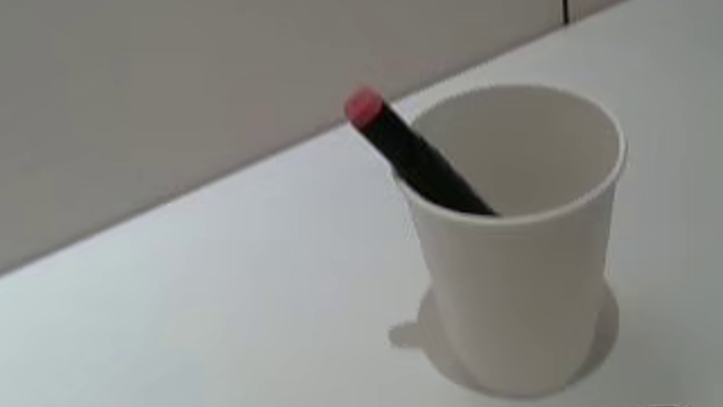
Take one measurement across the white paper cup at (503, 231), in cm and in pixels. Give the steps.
Physical span ≈ 13.1 cm
Edge pixels: (480, 383), (526, 86)
Span in pixels = √((526 − 480)² + (383 − 86)²) = 301 px
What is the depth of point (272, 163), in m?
0.52
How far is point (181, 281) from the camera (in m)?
0.46
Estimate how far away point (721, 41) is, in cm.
59.7
